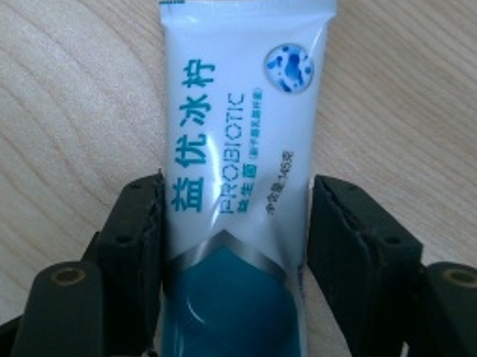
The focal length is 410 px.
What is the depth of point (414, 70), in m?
0.119
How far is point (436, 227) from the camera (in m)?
0.114
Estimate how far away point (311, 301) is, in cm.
11.1
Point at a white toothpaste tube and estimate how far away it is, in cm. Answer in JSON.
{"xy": [245, 43], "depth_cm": 8.4}
